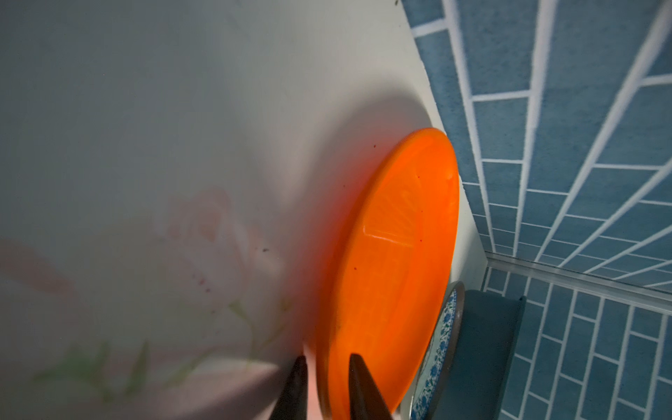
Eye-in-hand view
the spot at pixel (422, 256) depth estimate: 17 cm
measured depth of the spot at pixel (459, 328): 30 cm
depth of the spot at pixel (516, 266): 59 cm
